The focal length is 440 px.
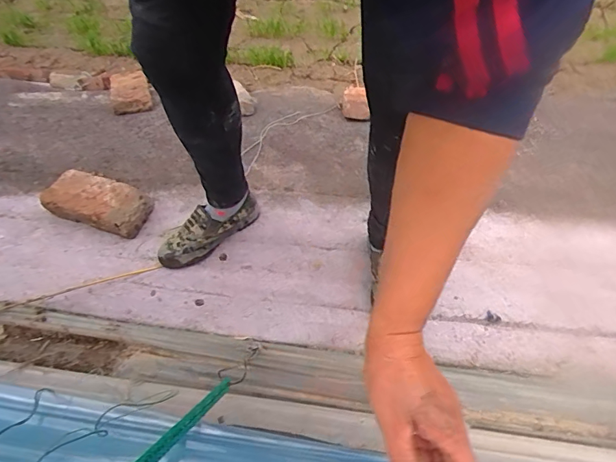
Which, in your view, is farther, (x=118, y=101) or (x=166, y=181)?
(x=118, y=101)

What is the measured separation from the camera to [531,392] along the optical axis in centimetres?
66.6

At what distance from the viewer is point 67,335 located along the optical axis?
0.767m

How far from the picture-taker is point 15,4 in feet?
6.989

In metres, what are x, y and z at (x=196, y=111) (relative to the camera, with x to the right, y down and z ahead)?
(-0.174, -0.185, 0.682)

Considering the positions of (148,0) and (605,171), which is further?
(605,171)

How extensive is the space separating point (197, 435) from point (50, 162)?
970 millimetres

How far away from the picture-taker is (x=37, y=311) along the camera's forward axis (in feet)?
2.706

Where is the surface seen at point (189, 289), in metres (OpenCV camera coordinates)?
(-0.233, 0.115, 0.860)

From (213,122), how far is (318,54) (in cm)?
121.2

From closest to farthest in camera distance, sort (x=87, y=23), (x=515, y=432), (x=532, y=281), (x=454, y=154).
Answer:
1. (x=454, y=154)
2. (x=515, y=432)
3. (x=532, y=281)
4. (x=87, y=23)

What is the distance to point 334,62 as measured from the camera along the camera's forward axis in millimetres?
1729

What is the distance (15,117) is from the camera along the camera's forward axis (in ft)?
4.214

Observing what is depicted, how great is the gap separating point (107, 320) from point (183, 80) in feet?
1.503

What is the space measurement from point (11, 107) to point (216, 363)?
1133mm

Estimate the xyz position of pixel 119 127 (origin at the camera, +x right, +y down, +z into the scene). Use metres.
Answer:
(-0.519, -0.285, 1.205)

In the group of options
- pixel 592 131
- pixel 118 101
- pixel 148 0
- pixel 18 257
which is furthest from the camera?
pixel 118 101

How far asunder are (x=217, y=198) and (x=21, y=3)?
6.737ft

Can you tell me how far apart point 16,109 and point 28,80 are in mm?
273

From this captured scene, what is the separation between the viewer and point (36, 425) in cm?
47.6

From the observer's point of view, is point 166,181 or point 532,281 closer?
point 532,281

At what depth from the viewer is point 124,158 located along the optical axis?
1.141 metres

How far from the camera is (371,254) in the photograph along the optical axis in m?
0.880
